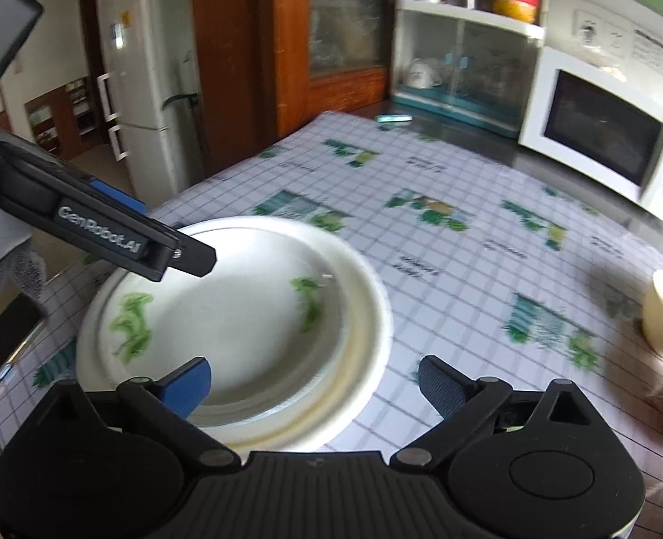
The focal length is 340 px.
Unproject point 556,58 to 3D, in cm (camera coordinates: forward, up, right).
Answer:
(47.5, 43.3, 46.4)

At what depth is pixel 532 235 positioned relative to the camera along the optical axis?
37.4 centimetres

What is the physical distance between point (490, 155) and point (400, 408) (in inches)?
22.61

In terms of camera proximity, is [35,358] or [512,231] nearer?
[35,358]

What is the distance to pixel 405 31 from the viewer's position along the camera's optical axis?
0.73m

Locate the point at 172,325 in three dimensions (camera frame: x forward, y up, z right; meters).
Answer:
(0.240, -0.043, -0.124)

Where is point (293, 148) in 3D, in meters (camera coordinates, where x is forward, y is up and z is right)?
(0.521, 0.197, -0.060)

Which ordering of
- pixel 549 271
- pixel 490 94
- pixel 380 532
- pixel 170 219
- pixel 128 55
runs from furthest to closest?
pixel 128 55 → pixel 490 94 → pixel 170 219 → pixel 549 271 → pixel 380 532

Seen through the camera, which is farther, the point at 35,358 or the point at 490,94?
the point at 490,94

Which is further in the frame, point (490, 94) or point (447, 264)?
point (490, 94)

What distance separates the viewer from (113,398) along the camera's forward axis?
0.241 feet

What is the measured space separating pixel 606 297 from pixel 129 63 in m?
1.56

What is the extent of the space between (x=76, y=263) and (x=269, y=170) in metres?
0.29

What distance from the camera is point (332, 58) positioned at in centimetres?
66.9

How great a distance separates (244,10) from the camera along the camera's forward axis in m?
0.48

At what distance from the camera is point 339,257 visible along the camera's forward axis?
0.832 ft

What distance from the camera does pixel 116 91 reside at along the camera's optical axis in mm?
1155

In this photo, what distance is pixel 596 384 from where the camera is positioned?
0.22 metres

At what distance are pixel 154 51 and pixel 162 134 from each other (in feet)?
1.10

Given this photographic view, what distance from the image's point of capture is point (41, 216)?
0.270 feet

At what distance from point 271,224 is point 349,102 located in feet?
1.98

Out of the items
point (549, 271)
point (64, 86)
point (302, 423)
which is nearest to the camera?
point (302, 423)

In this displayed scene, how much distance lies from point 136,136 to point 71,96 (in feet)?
7.14
